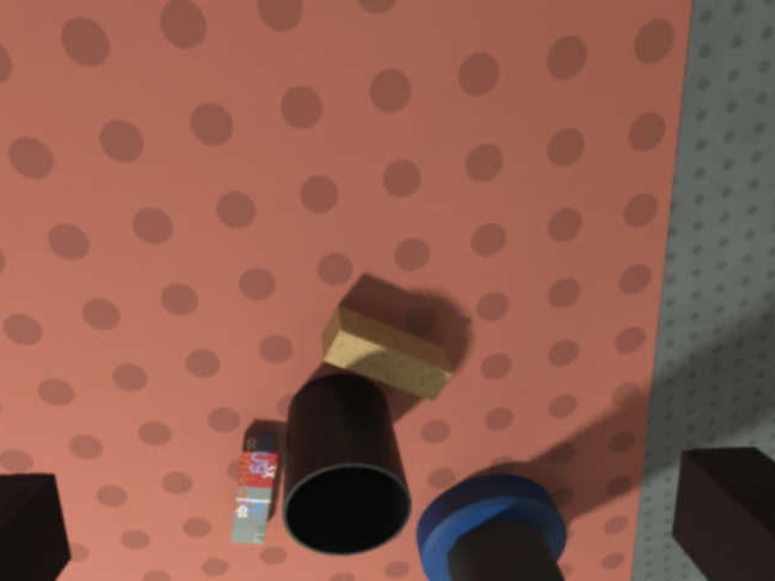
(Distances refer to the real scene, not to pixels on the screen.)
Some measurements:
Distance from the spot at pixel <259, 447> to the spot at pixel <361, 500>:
58 mm
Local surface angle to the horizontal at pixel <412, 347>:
90°
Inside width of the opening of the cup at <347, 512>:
53 mm
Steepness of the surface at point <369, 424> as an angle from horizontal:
89°
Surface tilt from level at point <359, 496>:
89°
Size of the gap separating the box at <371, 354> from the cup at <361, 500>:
14 mm
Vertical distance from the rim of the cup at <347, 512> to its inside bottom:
59 mm
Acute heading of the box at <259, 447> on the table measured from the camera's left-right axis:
78°
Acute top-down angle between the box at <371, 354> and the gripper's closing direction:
29°
